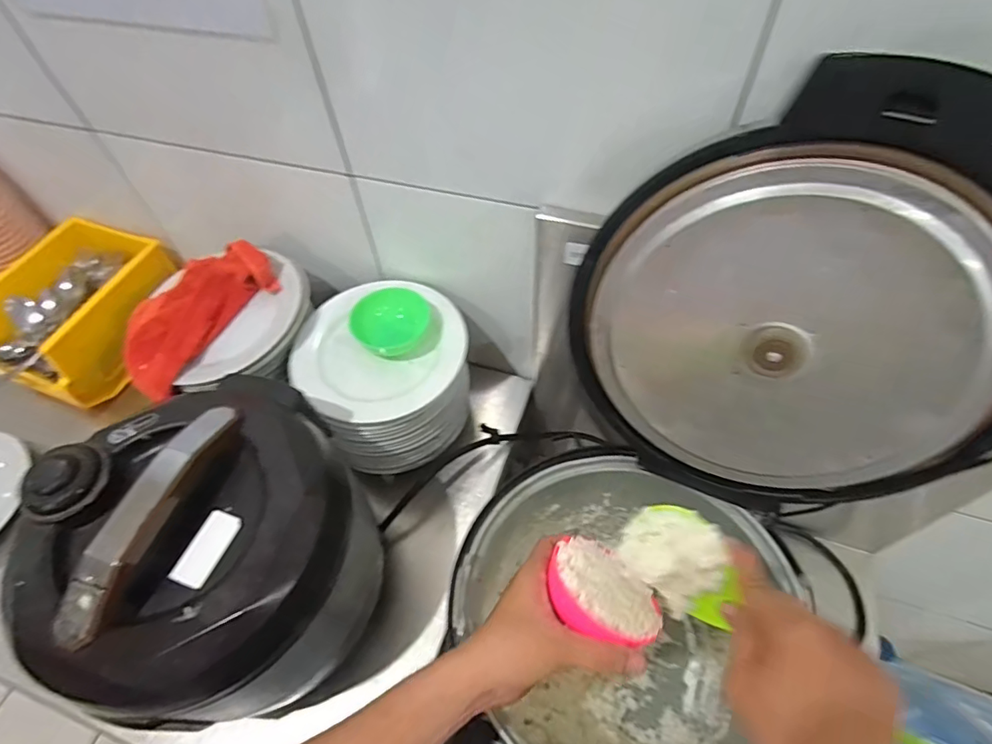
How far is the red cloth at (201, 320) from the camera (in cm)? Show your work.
Endpoints: (130, 381), (263, 251)
Physical size ≈ 24.4 cm
Apparent size = √((263 - 130)² + (381 - 251)²) = 186 px
Focal length ≈ 520 px
Distance from the camera = focal length × physical size / apparent size = 520 × 24.4 / 186 = 68.2 cm
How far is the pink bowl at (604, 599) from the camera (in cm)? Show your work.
Endpoints: (552, 549), (652, 643)
Physical size ≈ 11.7 cm
Apparent size = √((652 - 552)² + (643 - 549)²) = 137 px
Distance from the camera = focal length × physical size / apparent size = 520 × 11.7 / 137 = 44.4 cm
